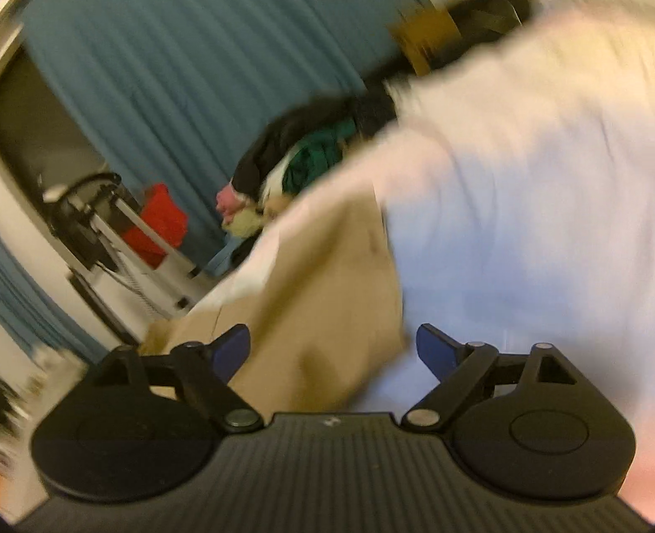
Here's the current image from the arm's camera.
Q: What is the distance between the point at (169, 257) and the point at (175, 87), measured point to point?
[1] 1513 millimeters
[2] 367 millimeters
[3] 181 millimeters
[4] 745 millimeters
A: [4]
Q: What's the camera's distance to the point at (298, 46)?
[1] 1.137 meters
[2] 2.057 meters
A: [1]
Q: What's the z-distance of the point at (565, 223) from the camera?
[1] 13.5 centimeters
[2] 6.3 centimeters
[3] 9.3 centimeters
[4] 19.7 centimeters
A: [1]
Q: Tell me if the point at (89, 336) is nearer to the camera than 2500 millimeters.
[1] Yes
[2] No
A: [1]
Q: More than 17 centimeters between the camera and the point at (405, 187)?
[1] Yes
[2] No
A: [1]
